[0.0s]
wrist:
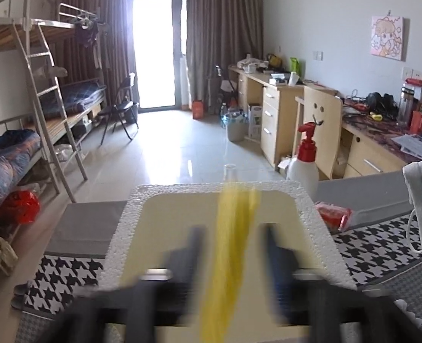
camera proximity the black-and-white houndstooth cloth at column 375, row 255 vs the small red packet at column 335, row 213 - the black-and-white houndstooth cloth
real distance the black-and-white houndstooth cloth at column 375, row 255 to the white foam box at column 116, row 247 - 391 millimeters
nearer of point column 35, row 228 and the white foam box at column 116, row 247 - the white foam box at column 116, row 247
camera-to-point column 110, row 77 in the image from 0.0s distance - 3136 millimeters
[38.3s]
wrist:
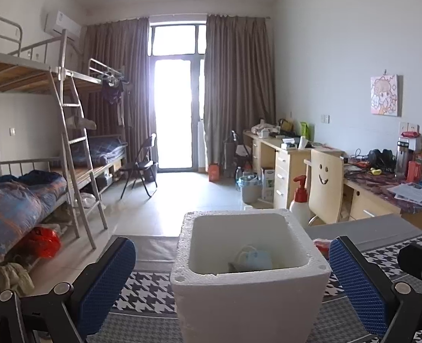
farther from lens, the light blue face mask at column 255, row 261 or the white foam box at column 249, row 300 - the light blue face mask
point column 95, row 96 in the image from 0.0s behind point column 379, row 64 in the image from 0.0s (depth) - 1703 millimeters
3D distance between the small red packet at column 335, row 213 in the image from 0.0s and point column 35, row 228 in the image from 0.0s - 1859 millimeters
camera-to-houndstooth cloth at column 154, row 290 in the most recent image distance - 405 millimeters
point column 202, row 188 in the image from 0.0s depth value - 228 millimeters
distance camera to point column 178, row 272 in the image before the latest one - 78 millimeters
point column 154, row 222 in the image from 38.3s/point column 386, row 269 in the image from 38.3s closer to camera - point column 386, row 269 in the image from 38.3s
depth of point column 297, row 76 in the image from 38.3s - 2800 millimeters
